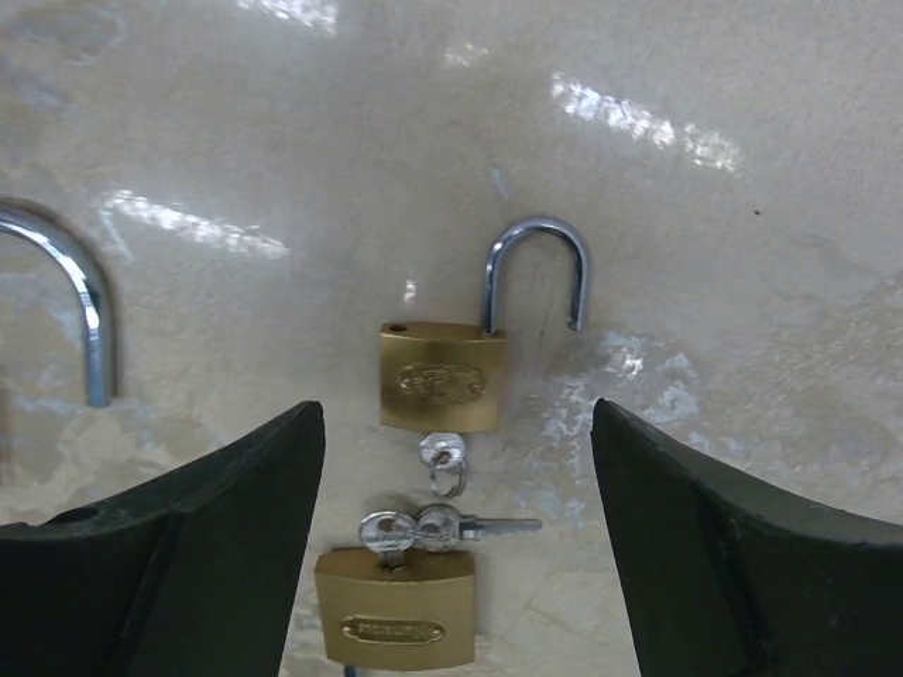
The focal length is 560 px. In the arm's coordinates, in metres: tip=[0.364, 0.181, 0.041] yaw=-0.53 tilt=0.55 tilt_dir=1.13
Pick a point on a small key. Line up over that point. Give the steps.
Small key: at (443, 528)
Spot straight below the gripper: (461, 390)
Offset right in the image ≈ -0.008 m
Offset up in the image ≈ -0.060 m
Image right, in the arm's axes = (cos(yaw), sin(yaw)) = (cos(-0.53), sin(-0.53)) = (0.863, -0.506)
Image up, in the arm's axes = (-sin(yaw), cos(yaw)) = (0.506, 0.863)
Move = offset right × image right + offset up × image up = -0.008 × (0.863, -0.506) + (-0.060) × (0.506, 0.863) = (-0.037, -0.048) m
New position = tip + move = (0.364, 0.181) + (-0.037, -0.048) = (0.327, 0.133) m
Length of the move = √((-0.037)² + (-0.048)²) = 0.061 m
Already lined up (within 0.02 m)? 0.061 ≥ 0.02, so no
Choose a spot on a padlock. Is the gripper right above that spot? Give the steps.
Padlock: at (405, 619)
Spot straight below the gripper: (461, 390)
Offset right in the image ≈ -0.020 m
Offset up in the image ≈ -0.091 m
Image right, in the arm's axes = (cos(yaw), sin(yaw)) = (cos(-0.53), sin(-0.53)) = (0.863, -0.506)
Image up, in the arm's axes = (-sin(yaw), cos(yaw)) = (0.506, 0.863)
Move = offset right × image right + offset up × image up = -0.020 × (0.863, -0.506) + (-0.091) × (0.506, 0.863) = (-0.063, -0.068) m
New position = tip + move = (0.364, 0.181) + (-0.063, -0.068) = (0.301, 0.113) m
Length of the move = √((-0.063)² + (-0.068)²) = 0.093 m
Lined up (within 0.02 m)? 0.093 ≥ 0.02, so no
